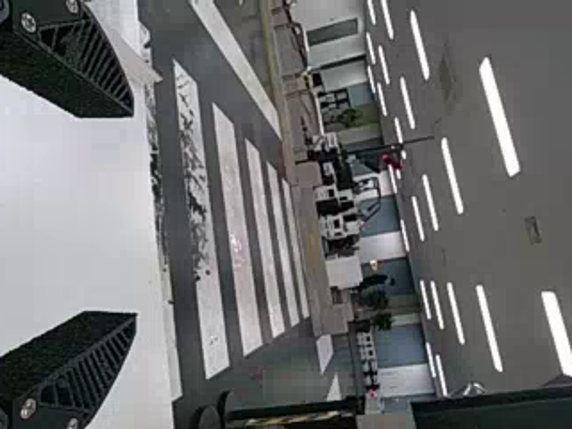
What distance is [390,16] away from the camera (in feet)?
29.442

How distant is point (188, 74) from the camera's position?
309.5 centimetres

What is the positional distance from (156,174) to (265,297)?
2.155 meters

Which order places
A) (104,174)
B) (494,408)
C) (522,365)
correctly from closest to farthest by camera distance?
1. (104,174)
2. (494,408)
3. (522,365)

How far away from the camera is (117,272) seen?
0.568 meters

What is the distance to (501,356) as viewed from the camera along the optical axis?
18.311 ft

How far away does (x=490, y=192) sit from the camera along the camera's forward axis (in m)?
4.817

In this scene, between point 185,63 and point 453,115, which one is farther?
point 453,115

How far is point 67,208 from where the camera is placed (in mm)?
494

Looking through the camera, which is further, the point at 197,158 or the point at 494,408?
the point at 197,158

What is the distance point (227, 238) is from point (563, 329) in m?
3.118

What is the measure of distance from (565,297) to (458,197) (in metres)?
3.059

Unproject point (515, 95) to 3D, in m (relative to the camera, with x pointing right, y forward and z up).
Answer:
(2.161, 3.682, 1.121)

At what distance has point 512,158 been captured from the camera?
3914 mm

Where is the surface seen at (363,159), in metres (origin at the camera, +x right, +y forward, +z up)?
(1.338, 6.751, 0.944)

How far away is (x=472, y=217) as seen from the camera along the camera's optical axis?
5756mm

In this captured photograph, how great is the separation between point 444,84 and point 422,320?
33.090ft

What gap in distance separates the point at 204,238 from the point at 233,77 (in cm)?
237.6

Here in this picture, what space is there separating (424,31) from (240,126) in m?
4.137

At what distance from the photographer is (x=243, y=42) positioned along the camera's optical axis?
5.490 meters

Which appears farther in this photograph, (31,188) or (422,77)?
(422,77)

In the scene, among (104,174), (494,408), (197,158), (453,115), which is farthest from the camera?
(453,115)

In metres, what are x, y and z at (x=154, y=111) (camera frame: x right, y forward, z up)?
(-0.822, 2.399, 0.643)
